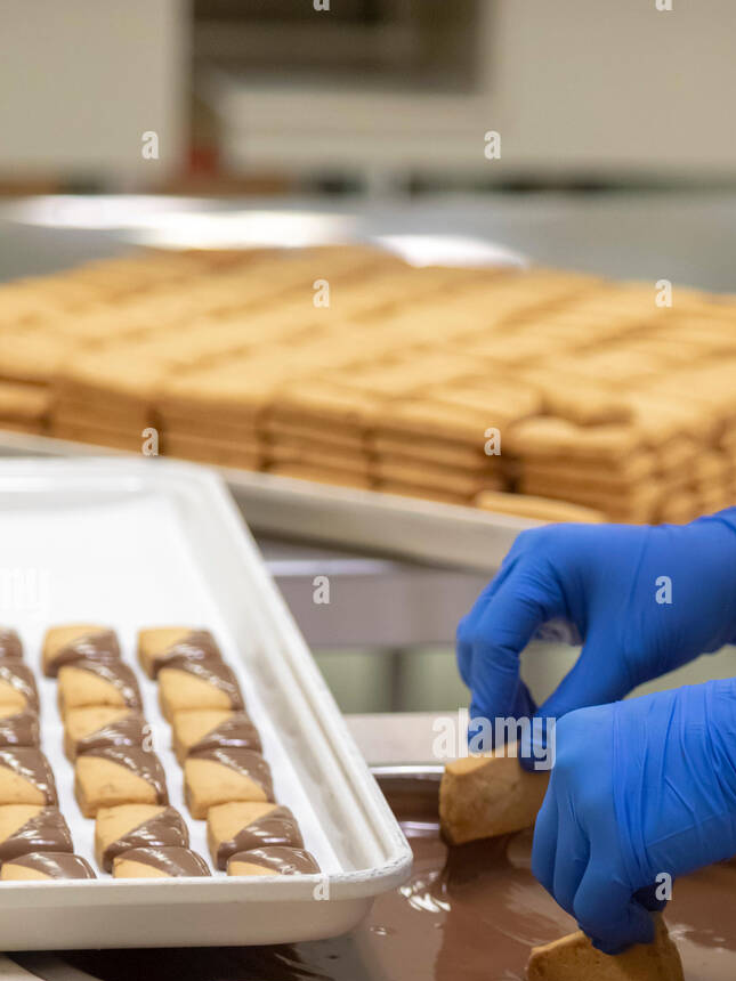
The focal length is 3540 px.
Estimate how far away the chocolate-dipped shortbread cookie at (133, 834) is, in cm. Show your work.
Edges: (94, 848), (184, 820)
True size ≈ 3.9 cm
Apparent size = sqrt((184 - 94)^2 + (848 - 820)^2) = 94 px
Depth = focal length * true size / apparent size = 3540 * 3.9 / 94 = 146.9 cm
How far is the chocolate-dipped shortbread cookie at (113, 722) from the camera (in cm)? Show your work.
Edges: (63, 747), (149, 727)
True size ≈ 3.9 cm
Apparent size = sqrt((149 - 63)^2 + (747 - 727)^2) = 88 px
Depth = focal length * true size / apparent size = 3540 * 3.9 / 88 = 156.9 cm
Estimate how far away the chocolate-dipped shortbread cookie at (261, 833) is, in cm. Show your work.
Edges: (207, 842), (295, 819)
True size ≈ 3.8 cm
Apparent size = sqrt((295 - 207)^2 + (842 - 819)^2) = 91 px
Depth = focal length * true size / apparent size = 3540 * 3.8 / 91 = 147.8 cm
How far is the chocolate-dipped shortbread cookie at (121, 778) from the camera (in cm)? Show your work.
Edges: (74, 782), (165, 782)
True size ≈ 3.9 cm
Apparent size = 165 - 74 = 91 px
Depth = focal length * true size / apparent size = 3540 * 3.9 / 91 = 151.7 cm
